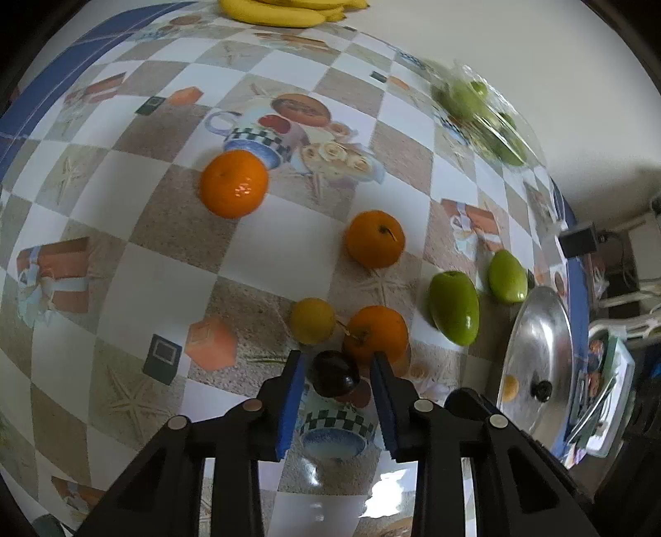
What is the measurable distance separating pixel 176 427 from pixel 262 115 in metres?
0.21

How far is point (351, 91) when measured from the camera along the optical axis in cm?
19.4

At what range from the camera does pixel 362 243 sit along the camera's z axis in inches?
5.70

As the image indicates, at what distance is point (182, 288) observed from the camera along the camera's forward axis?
125 millimetres

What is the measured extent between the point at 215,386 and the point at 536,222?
444 millimetres

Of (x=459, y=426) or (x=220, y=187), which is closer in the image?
(x=459, y=426)

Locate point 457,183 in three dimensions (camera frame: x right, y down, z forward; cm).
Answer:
(12.4, -10.9, 22.1)

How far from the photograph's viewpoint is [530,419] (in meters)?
0.22

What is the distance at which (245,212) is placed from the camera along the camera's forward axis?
0.13 metres

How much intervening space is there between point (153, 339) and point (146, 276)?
36 mm

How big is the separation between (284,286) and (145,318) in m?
0.09

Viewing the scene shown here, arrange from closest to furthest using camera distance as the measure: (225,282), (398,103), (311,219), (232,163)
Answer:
(232,163) → (225,282) → (311,219) → (398,103)

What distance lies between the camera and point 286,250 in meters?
0.15

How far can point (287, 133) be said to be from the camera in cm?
16.3

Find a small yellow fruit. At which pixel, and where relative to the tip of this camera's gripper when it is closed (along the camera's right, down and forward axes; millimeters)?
(312, 320), offset (-11, -20, -1)

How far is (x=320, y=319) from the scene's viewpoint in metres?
0.13

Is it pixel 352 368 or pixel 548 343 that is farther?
pixel 548 343

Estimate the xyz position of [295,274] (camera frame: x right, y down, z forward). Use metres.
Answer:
(-0.024, -0.009, 0.150)
